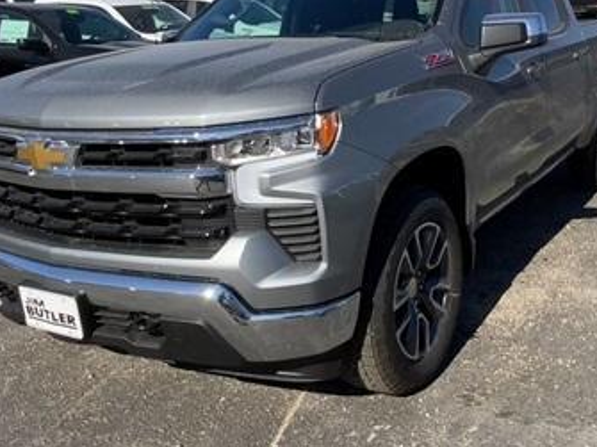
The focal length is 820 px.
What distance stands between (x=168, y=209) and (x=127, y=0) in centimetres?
1124

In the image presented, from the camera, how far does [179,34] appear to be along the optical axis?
14.6ft

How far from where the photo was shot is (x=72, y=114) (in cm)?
286

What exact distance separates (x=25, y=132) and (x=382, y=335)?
1.52 m

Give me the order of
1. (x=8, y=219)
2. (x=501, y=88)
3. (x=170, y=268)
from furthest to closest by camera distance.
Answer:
(x=501, y=88), (x=8, y=219), (x=170, y=268)

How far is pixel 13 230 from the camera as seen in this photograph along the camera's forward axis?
3.19 m

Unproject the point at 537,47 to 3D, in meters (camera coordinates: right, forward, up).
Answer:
(1.34, 4.52, 0.99)

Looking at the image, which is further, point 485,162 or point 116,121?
point 485,162

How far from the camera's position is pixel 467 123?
11.7ft

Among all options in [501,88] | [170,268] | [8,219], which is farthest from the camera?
[501,88]

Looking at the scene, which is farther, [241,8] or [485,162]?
[241,8]

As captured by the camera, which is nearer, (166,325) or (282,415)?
(166,325)

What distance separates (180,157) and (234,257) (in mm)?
377

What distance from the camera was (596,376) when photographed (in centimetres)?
347

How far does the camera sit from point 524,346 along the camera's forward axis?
3752mm

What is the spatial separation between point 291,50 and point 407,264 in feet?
3.30

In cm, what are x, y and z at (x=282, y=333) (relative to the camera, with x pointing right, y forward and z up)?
(-5, 268, -36)

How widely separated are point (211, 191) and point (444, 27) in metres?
1.58

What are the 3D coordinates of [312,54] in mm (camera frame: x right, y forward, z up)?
(57, 3234, 678)

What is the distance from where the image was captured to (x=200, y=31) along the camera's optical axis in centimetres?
440

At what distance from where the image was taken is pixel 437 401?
3.31m

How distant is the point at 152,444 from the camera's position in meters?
3.09

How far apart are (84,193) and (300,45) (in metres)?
1.18
